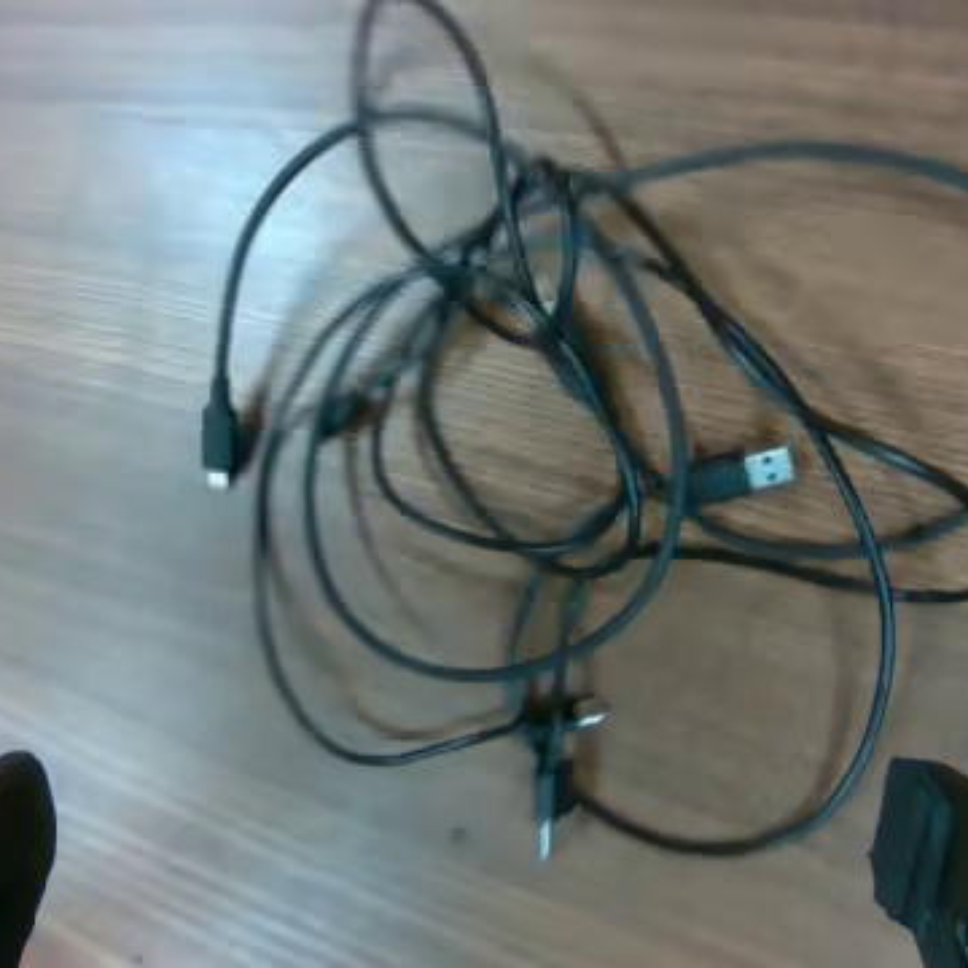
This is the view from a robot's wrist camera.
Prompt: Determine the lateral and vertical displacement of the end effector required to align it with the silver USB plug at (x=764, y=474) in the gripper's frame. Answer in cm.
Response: Right: 8.2 cm; down: 3.1 cm

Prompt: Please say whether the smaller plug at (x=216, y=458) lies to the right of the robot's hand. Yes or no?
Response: No

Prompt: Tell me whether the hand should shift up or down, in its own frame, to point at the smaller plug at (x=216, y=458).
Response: Down

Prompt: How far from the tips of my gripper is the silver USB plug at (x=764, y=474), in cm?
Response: 18.1 cm

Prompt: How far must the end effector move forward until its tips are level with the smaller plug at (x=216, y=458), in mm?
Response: 213 mm

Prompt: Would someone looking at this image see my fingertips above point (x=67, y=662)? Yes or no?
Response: No

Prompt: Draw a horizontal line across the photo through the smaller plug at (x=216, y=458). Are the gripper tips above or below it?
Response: Below

